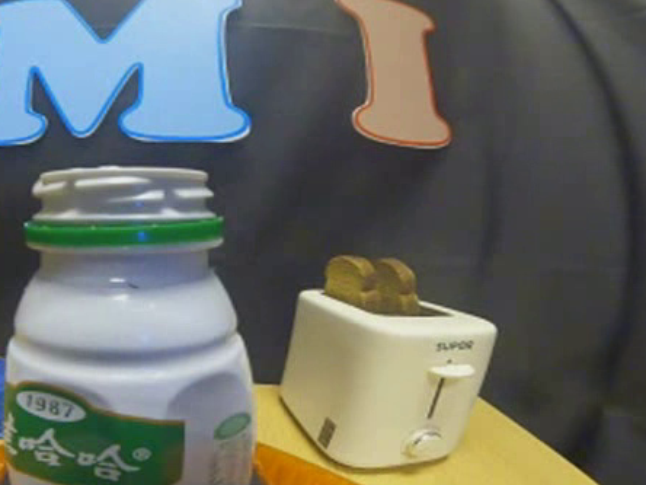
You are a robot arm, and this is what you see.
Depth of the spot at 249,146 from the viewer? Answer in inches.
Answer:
19.5
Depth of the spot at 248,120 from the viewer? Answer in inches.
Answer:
19.5
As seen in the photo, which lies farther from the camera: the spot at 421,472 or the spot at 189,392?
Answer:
spot at 421,472
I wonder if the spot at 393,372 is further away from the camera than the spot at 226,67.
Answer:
no
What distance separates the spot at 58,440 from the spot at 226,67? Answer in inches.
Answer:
20.0
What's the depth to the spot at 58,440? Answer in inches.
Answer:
2.6
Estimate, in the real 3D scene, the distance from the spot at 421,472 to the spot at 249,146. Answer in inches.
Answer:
16.8
